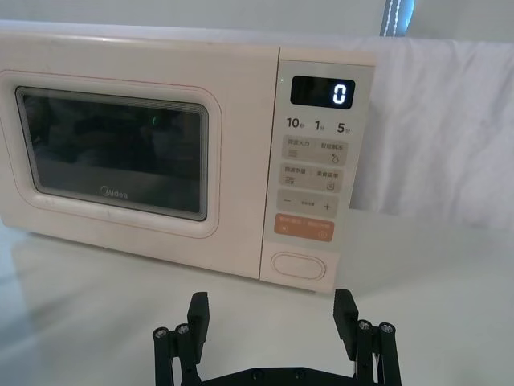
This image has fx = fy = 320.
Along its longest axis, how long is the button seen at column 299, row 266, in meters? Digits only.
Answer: 0.058
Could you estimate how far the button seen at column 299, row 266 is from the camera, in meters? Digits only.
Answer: 0.334
